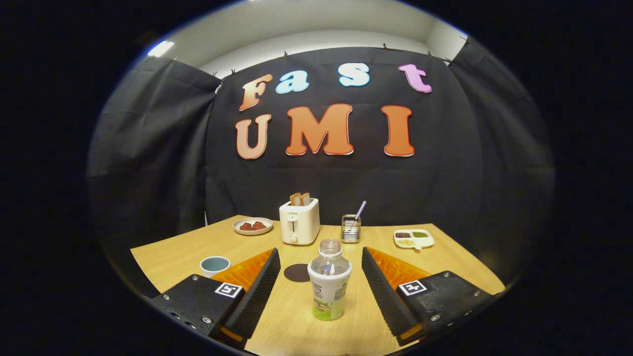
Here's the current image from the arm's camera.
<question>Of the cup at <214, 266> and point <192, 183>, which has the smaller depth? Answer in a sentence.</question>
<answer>In the comparison between the cup at <214, 266> and point <192, 183>, the closer to the camera is the cup at <214, 266>.</answer>
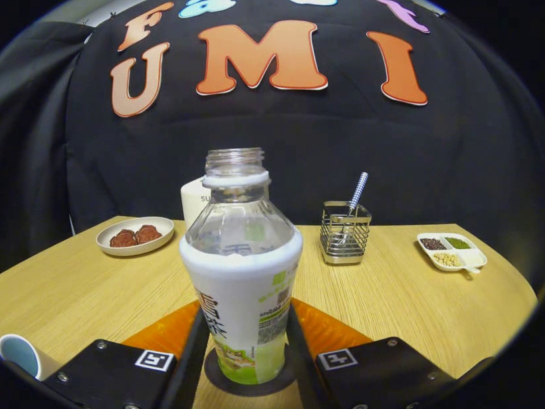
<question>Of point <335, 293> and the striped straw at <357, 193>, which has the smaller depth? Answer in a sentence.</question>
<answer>In the comparison between point <335, 293> and the striped straw at <357, 193>, the closer to the camera is point <335, 293>.</answer>
